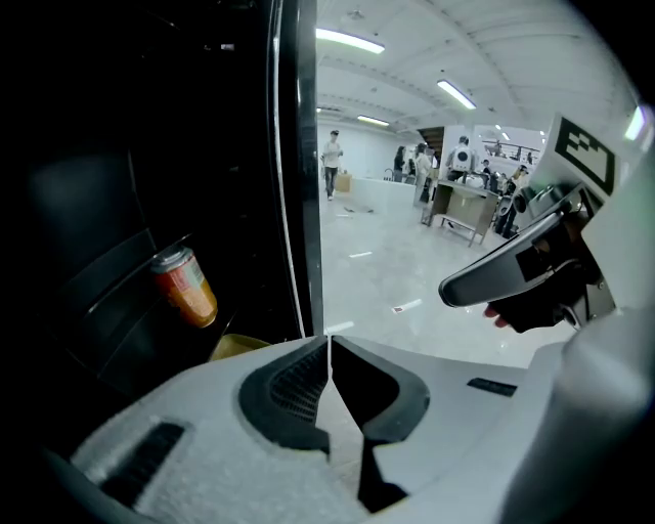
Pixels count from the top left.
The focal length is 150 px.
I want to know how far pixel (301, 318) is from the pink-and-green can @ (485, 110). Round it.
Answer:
no pink-and-green can in view
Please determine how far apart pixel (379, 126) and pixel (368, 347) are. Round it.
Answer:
roughly 568cm
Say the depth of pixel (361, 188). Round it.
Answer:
roughly 291cm
